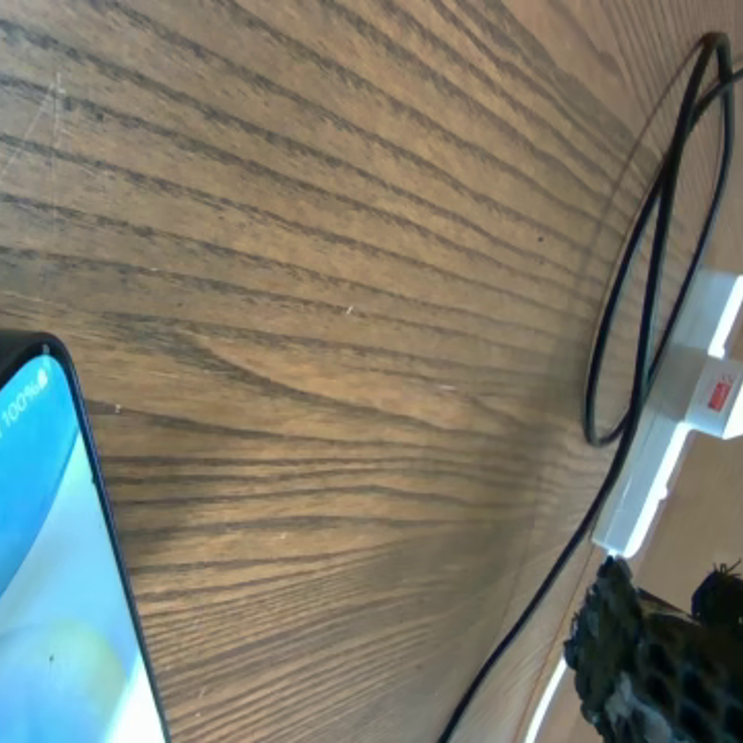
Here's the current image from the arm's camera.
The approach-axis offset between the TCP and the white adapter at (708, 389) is 30.8 centimeters.
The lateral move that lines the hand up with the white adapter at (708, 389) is 27.9 centimeters right.
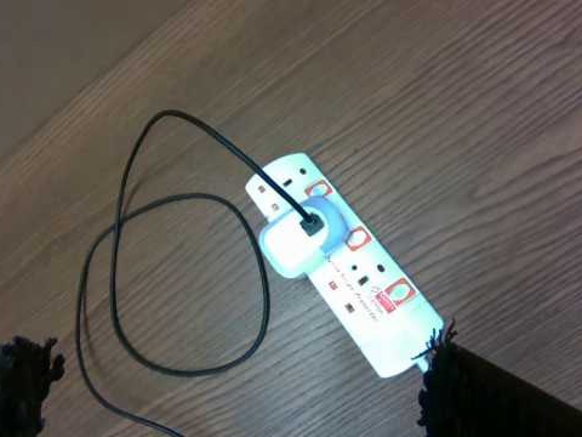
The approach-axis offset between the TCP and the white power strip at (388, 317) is 17.6 centimeters.
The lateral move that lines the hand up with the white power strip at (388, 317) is 11.4 centimeters right.
